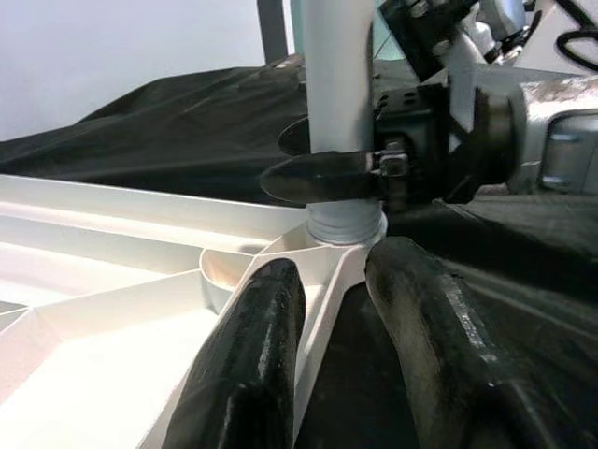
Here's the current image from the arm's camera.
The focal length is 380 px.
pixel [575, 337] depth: 20.7 cm
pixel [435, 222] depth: 28.1 cm
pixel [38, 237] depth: 27.7 cm
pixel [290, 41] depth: 83.0 cm
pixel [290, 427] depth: 7.2 cm
